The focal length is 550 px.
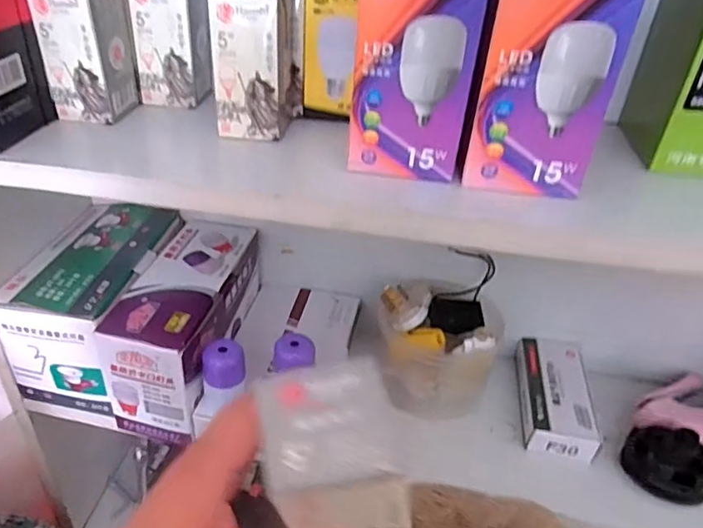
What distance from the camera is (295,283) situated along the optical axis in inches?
24.43

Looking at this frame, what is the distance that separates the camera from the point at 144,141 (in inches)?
18.78

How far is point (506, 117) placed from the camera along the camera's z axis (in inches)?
13.75

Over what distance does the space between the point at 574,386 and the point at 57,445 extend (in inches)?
23.78

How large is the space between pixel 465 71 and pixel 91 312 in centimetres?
35.0

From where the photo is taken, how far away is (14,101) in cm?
38.2

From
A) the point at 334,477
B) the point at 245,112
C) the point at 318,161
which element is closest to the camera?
the point at 334,477

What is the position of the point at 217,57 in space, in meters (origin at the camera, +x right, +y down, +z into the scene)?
(-0.098, -0.150, 0.392)

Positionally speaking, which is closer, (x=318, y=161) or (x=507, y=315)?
(x=318, y=161)

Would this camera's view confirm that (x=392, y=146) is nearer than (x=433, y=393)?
Yes

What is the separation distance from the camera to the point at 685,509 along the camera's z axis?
502 mm

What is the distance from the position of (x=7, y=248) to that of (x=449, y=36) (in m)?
0.423

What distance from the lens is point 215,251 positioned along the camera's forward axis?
0.547 metres

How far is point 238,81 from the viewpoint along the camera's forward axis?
40.1cm

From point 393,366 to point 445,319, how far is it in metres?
0.067

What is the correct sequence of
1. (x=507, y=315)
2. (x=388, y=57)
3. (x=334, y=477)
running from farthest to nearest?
(x=507, y=315) → (x=388, y=57) → (x=334, y=477)

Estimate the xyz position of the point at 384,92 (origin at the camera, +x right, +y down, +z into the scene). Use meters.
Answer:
(0.019, -0.107, 0.352)

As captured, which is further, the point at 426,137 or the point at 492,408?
the point at 492,408

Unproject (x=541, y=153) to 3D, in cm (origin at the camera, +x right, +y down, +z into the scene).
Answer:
(11.4, -6.8, 36.0)

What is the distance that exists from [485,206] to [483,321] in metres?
0.196

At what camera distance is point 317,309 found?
60.2 centimetres

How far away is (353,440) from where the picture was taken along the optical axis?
0.669ft

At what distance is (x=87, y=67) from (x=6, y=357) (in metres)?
0.287
